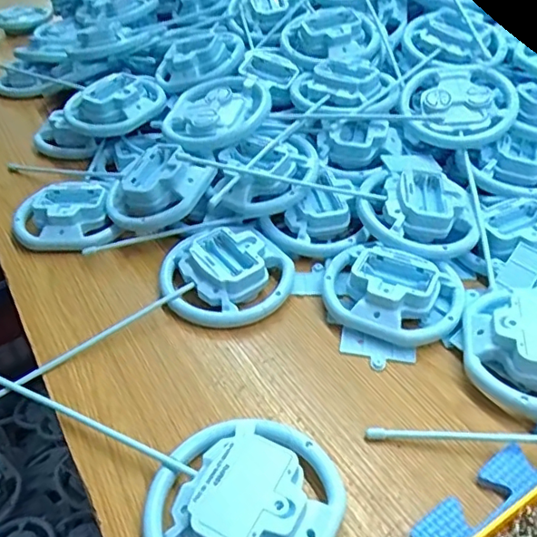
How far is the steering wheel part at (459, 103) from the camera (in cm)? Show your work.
Opposite edges: (400, 107), (519, 107)
True span ~ 11.6 cm
Span in the image = 519 - 400 = 119 px
Focal length ~ 540 px
Distance = focal length * true span / span in the image = 540 * 11.6 / 119 = 52.6 cm
